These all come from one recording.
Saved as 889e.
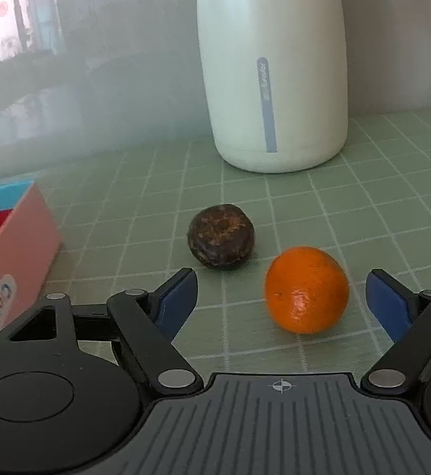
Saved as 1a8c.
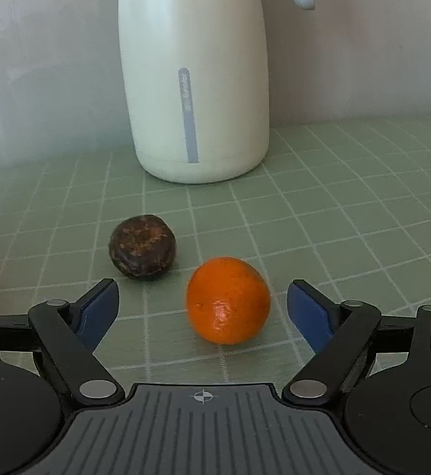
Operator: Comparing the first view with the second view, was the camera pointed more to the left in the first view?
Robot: yes
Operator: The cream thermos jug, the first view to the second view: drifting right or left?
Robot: left
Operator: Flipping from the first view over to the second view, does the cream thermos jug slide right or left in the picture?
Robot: left
